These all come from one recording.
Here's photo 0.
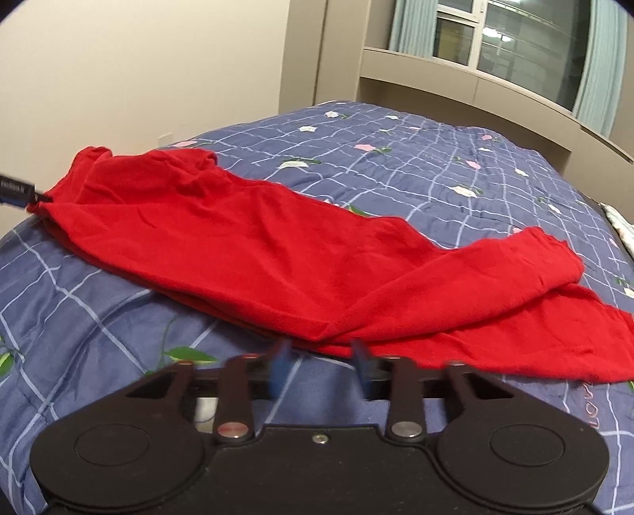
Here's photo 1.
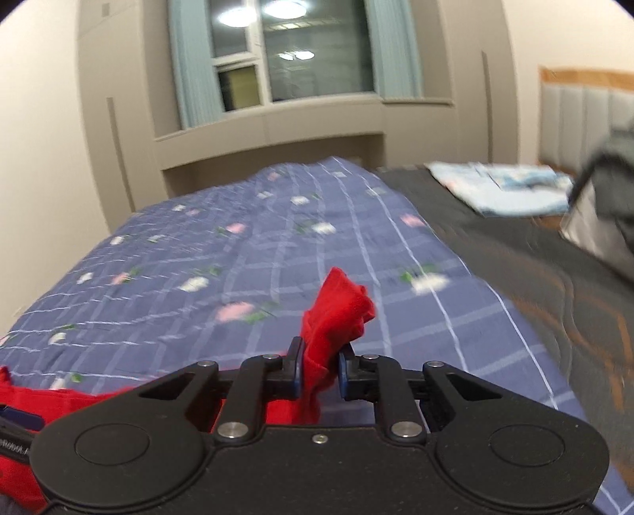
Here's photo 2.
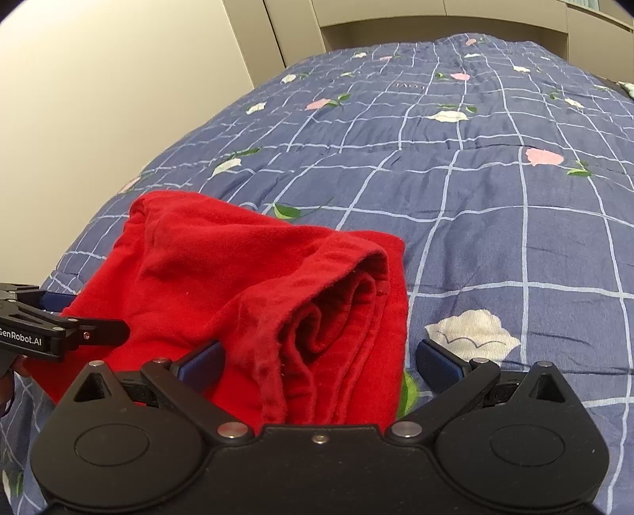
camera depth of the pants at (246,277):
14.3cm.
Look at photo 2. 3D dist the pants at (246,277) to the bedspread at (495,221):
15.8cm.
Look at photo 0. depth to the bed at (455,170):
55.1cm.
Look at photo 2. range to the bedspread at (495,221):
16.9cm.
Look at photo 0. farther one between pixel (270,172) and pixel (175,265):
Pixel (270,172).
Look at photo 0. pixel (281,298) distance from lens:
20.7cm.
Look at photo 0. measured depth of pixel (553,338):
19.2cm.
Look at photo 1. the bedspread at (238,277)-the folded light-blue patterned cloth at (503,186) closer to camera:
The bedspread.
